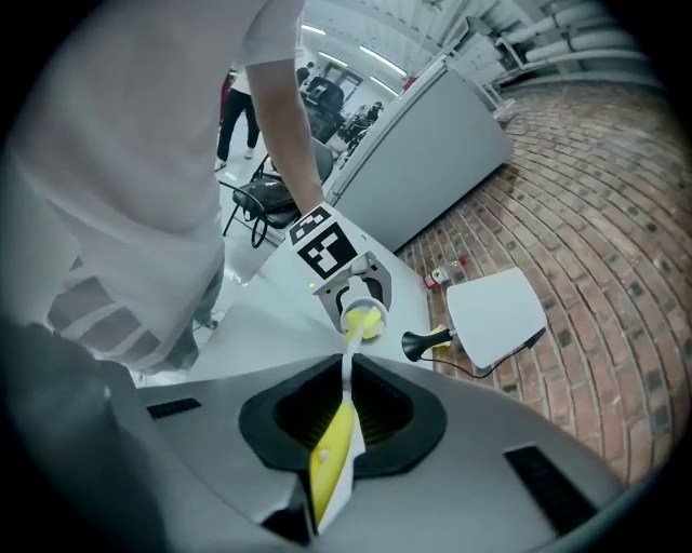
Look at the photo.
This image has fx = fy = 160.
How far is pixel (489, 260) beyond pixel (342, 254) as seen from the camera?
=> 0.317 metres.
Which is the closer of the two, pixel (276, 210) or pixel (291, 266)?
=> Pixel (291, 266).
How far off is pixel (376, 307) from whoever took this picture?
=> 0.245 metres.
